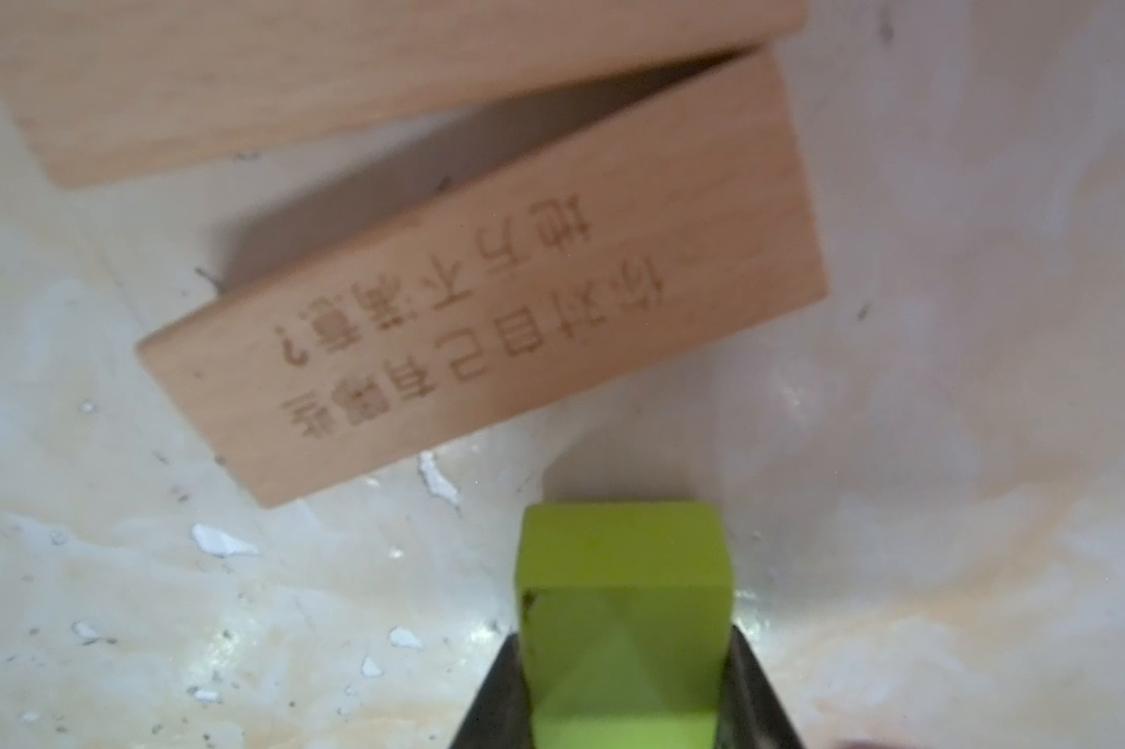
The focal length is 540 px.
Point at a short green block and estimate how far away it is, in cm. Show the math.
Pixel: (626, 581)
Edge pixels: (524, 666), (722, 666)
Span in pixels = 722 − 524 = 198 px
Real span ≈ 3.0 cm
Distance = focal length × real span / span in pixels = 540 × 3.0 / 198 = 8.2 cm
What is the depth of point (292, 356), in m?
0.062
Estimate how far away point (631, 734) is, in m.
0.085
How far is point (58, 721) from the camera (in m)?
0.113
